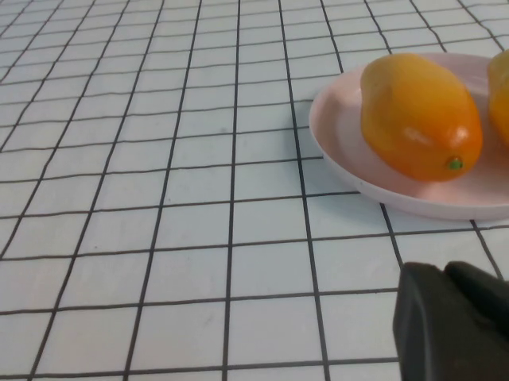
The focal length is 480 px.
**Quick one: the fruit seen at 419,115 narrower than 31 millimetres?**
no

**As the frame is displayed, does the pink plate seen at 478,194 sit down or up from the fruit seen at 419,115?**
down

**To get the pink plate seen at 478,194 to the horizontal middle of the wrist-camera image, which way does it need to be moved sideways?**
left

